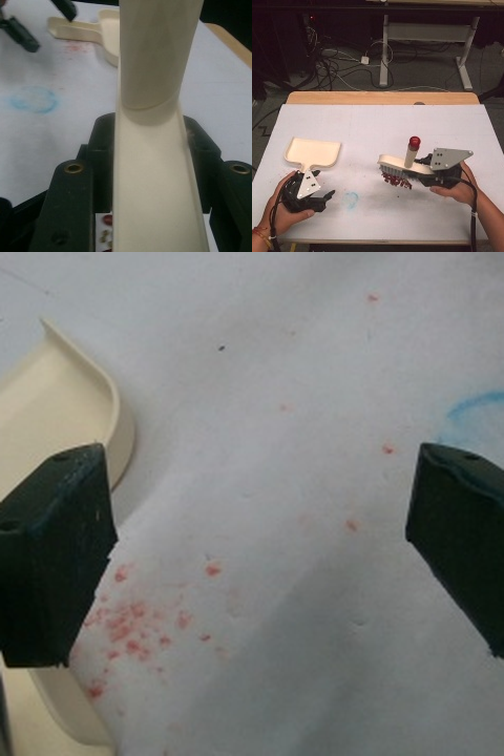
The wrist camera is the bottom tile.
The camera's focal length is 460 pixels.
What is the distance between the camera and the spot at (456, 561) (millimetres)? The depth is 89 millimetres.
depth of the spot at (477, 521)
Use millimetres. About 82 millimetres.
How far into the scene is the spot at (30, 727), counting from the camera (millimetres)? Somewhere near 136 millimetres.
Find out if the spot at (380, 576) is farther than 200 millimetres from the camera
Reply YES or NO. NO.
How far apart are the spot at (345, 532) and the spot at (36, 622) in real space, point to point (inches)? Around 3.7 inches.
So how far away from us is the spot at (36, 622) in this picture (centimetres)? Roughly 7.6 centimetres.
